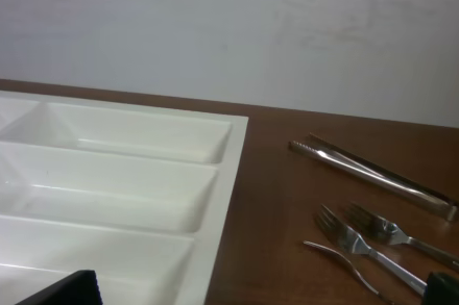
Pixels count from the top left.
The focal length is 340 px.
Operator: Hit the slim steel utensil located at (324,151) from its right side, as seen in the image: would it move toward the picture's middle?
Robot: yes
Operator: Would lifting the slim steel utensil located at (324,151) straight up in the picture leave it on the right side of the image?
Robot: yes
Operator: If you swept your eyes up from the bottom edge of the picture, which of the slim steel utensil located at (324,151) or the thin metal utensil located at (378,228) would you come to first?
Robot: the thin metal utensil
